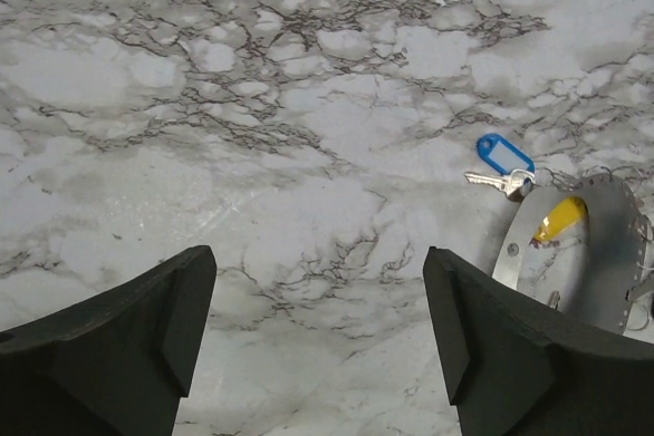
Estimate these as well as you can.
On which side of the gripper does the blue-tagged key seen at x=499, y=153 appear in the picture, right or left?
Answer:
Right.
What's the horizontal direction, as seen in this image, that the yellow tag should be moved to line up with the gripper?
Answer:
Left.
